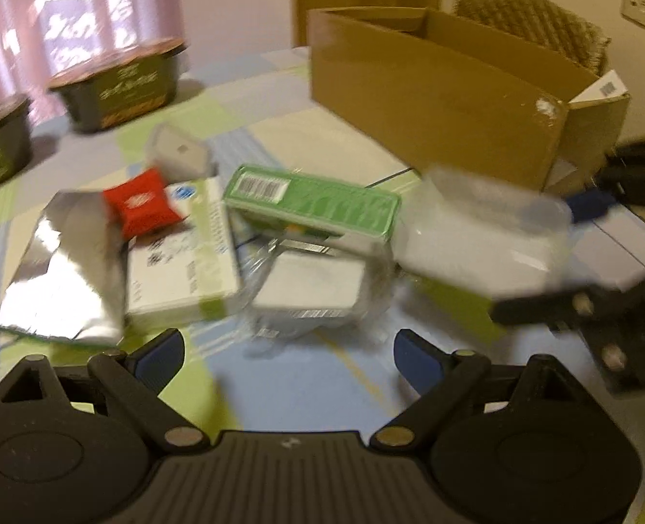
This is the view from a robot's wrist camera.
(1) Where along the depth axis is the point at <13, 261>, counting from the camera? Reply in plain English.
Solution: The camera is 23.3cm from the point at <13, 261>.
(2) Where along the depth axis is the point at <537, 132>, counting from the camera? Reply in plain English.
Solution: The camera is 19.4cm from the point at <537, 132>.
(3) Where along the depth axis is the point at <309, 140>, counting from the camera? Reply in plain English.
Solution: The camera is 36.9cm from the point at <309, 140>.
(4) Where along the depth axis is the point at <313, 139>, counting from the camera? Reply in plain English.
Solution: The camera is 36.9cm from the point at <313, 139>.
